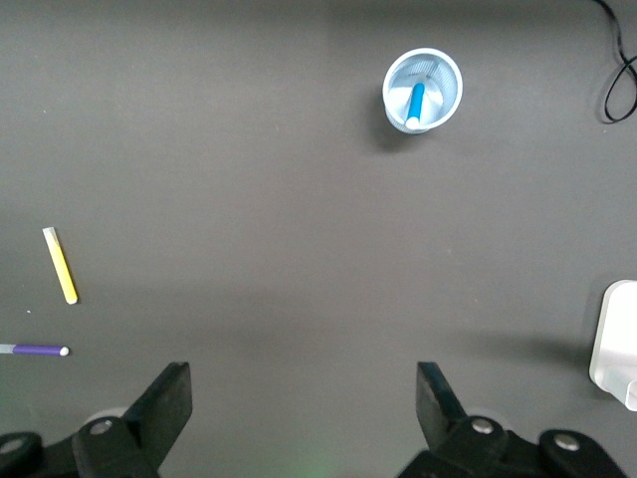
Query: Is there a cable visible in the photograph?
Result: Yes, a cable is visible in the photograph.
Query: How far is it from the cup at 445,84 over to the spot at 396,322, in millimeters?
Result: 342
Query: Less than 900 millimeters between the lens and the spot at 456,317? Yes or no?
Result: Yes
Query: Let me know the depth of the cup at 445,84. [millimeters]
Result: 464
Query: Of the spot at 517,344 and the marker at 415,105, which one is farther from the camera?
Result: spot at 517,344
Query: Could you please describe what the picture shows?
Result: The picture shows a grey surface with a white cup holding a blue marker, a yellow marker and a purple marker lying to the left, a black cable, a white object at the right edge, and two black gripper parts at the bottom.
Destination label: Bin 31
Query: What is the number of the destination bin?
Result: The destination is bin number 31.
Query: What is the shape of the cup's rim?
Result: Round
